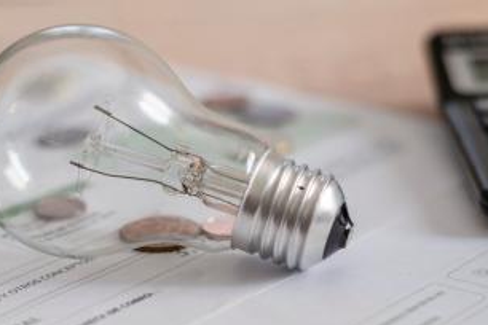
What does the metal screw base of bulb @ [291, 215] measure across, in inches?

It measures about 1.1 in.

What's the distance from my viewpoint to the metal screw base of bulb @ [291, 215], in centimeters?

Somewhere near 43.0 cm.

